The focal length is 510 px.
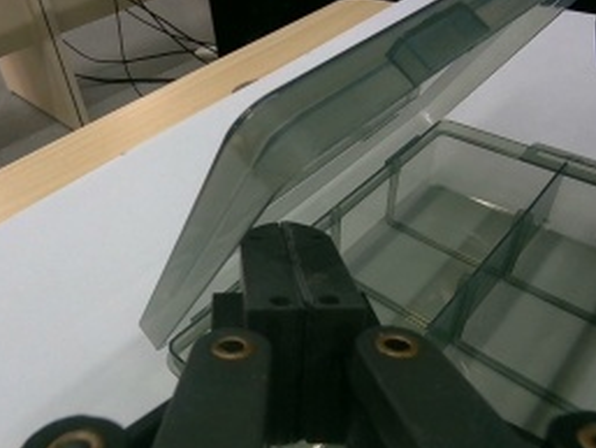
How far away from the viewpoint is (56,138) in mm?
1547

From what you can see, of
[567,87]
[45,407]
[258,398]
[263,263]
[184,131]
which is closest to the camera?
[258,398]

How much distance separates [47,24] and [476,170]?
54.90 inches

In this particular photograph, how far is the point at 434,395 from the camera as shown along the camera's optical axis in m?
0.063

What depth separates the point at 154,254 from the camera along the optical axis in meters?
0.269

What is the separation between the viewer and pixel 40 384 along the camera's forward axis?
0.686ft

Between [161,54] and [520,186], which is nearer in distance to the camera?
[520,186]

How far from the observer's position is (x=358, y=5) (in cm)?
58.6

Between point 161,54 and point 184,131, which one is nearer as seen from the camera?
point 184,131

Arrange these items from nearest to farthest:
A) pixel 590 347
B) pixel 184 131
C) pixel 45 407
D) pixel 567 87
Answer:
pixel 45 407, pixel 590 347, pixel 184 131, pixel 567 87

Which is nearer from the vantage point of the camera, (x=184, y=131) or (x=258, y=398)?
(x=258, y=398)

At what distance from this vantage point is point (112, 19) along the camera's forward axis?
7.090 feet

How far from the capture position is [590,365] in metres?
0.215

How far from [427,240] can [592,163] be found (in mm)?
82

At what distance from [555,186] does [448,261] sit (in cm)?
5.9

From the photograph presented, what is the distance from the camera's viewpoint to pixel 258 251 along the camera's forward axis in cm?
10.0

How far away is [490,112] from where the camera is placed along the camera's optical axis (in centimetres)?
36.8

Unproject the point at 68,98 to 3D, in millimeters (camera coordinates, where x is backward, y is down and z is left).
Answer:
(-1495, -390, 714)

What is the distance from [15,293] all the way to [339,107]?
9.00 inches

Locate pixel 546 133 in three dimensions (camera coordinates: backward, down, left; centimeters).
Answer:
(-34.5, -5.8, -15.9)

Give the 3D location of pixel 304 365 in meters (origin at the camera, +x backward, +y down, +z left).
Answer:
(-0.080, 0.022, -0.001)

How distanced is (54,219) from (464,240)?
235 mm

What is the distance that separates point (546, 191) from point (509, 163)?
34 millimetres
